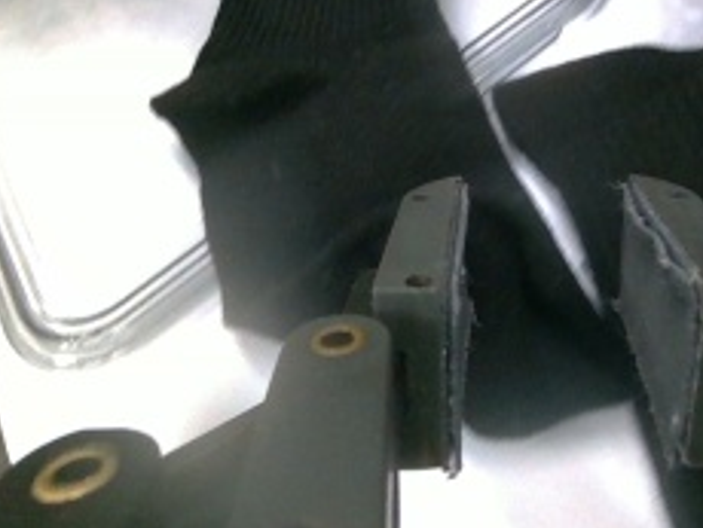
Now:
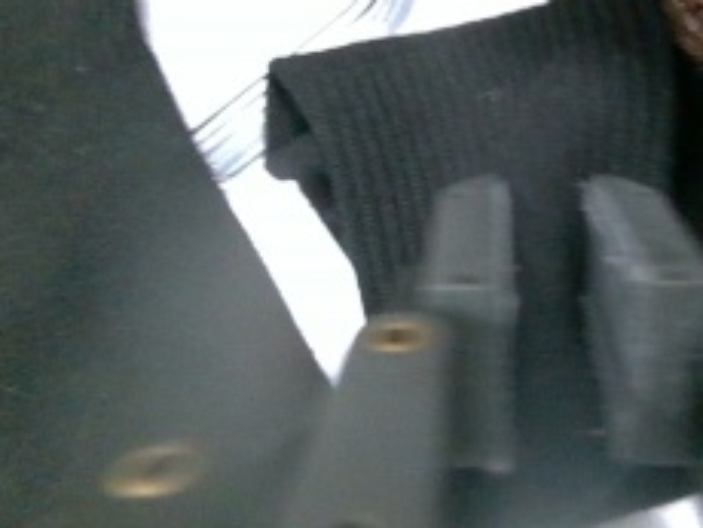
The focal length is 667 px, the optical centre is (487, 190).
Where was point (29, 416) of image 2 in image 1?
[324, 272]
